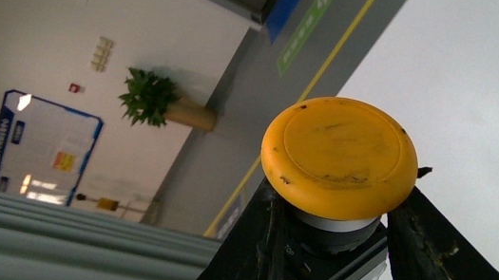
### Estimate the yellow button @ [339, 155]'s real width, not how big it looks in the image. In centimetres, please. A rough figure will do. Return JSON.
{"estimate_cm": 3}

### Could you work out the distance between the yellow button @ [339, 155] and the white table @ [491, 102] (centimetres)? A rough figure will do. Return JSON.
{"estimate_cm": 26}

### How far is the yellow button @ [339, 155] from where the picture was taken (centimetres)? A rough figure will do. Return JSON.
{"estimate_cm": 8}

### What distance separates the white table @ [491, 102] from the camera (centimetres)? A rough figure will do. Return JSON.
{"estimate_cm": 30}

